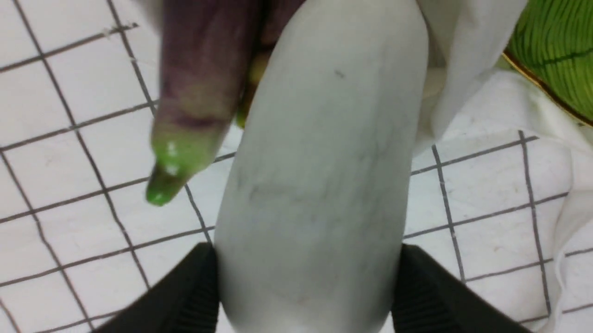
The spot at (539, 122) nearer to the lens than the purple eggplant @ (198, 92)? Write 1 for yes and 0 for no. 0
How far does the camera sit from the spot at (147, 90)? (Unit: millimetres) approx. 229 millimetres
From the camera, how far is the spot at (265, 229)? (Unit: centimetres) approx. 9.3 centimetres
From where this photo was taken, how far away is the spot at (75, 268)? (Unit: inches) approx. 10.3 inches
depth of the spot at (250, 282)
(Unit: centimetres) approx. 9.5 centimetres
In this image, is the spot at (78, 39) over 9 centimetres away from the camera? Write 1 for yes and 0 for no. 1
